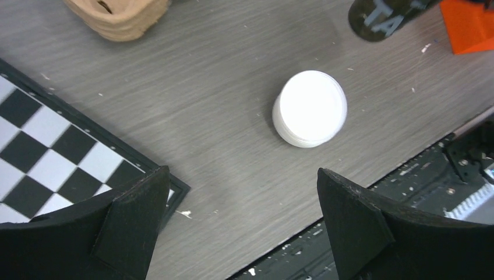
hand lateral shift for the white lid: 9 cm to the right.
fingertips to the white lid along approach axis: 16 cm.
